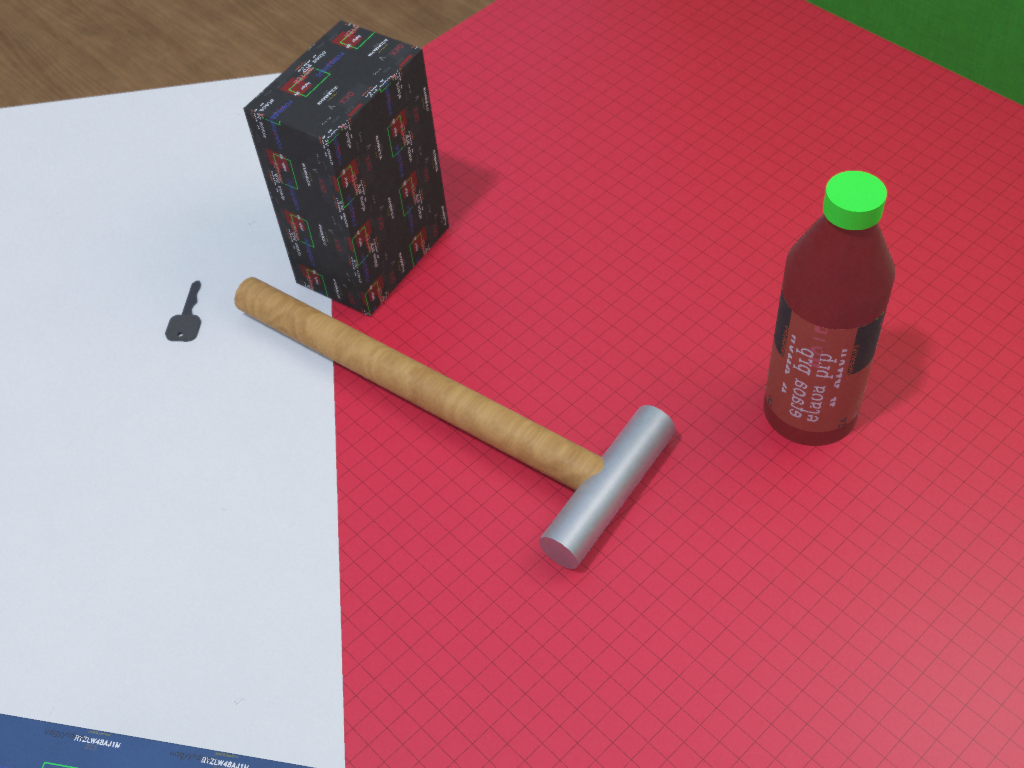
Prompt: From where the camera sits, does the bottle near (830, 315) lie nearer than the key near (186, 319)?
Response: Yes.

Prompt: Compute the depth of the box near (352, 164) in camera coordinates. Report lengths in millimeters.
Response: 744

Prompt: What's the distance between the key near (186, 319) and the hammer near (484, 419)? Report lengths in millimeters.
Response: 238

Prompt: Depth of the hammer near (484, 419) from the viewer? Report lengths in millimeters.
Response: 747

